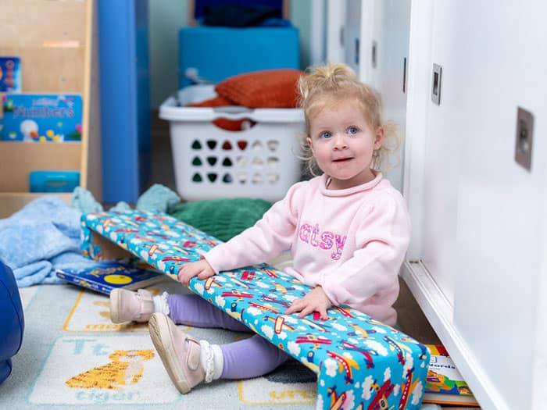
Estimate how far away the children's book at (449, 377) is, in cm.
122.1
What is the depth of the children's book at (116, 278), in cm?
170.2
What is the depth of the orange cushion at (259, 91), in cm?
241.2
